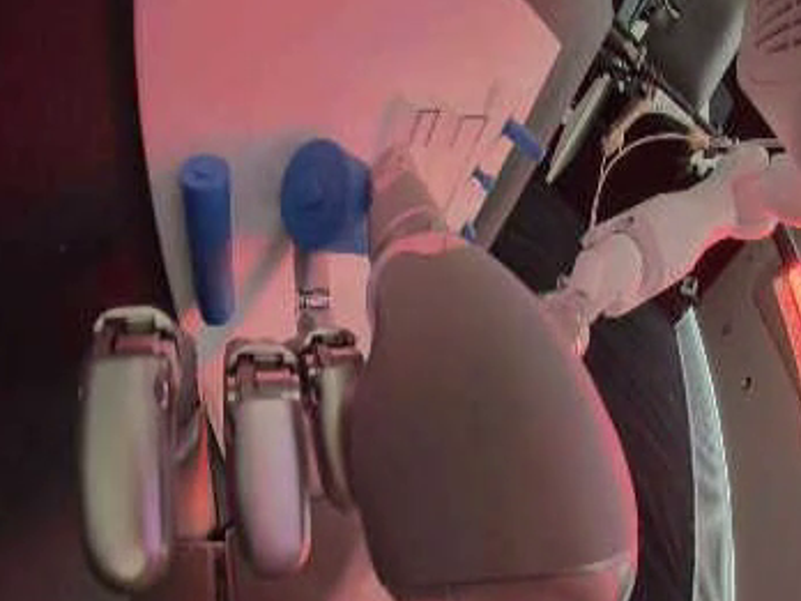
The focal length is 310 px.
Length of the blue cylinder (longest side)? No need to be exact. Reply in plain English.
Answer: 2in.
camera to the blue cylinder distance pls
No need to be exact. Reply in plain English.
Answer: The camera is 3in from the blue cylinder.
